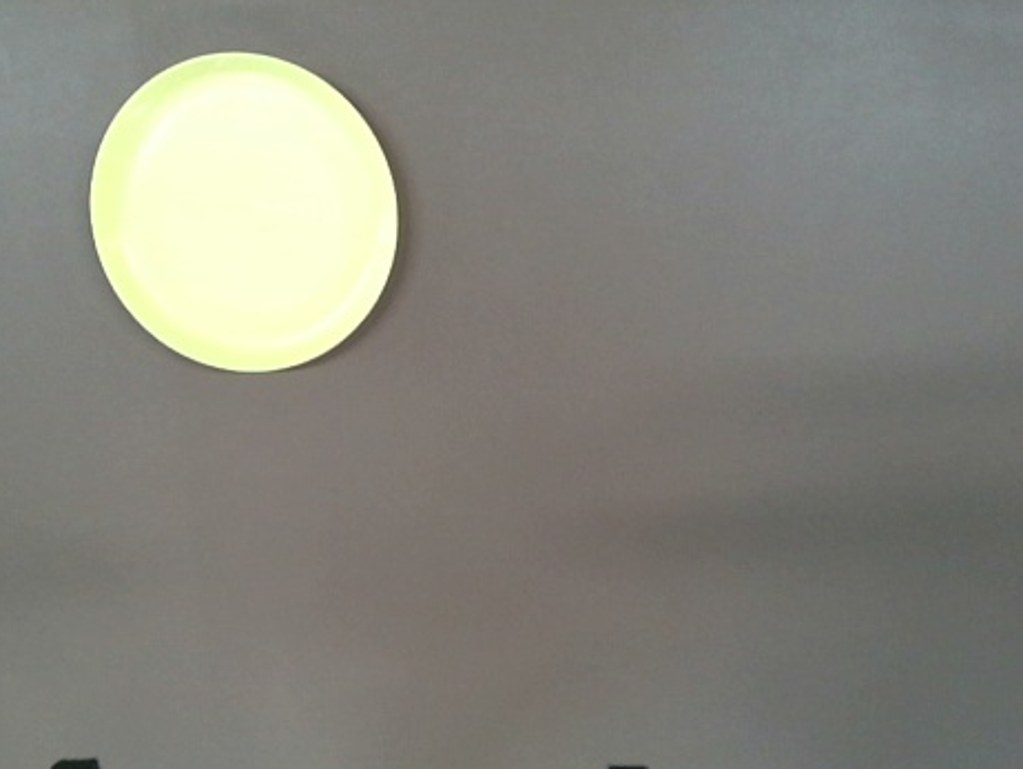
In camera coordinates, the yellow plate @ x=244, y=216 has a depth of 52.9cm.
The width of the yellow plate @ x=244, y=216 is 18.5cm.
